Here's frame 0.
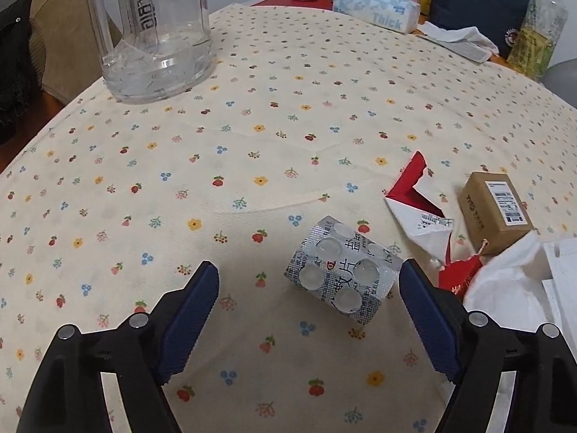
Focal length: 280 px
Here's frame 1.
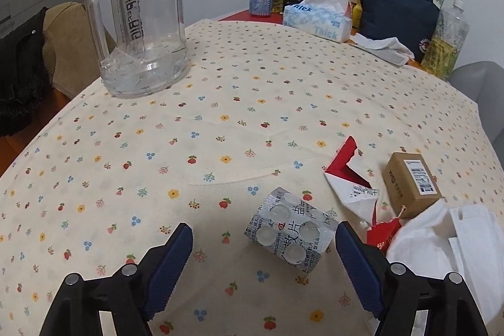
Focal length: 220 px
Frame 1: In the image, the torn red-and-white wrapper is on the right.
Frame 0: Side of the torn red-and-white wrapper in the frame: right.
